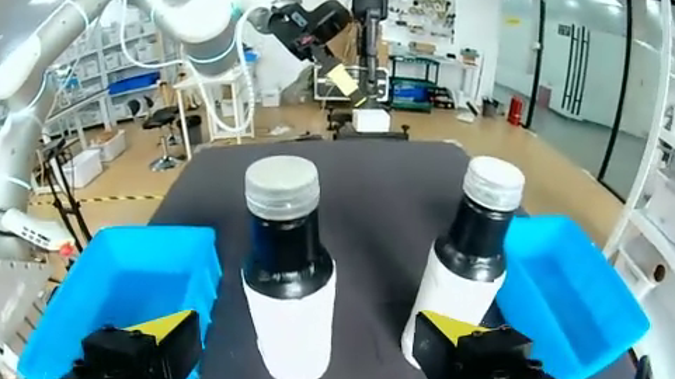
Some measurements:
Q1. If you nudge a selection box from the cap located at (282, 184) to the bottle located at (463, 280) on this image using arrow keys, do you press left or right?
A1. Right.

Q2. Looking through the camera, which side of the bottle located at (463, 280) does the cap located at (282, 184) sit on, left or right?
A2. Left.

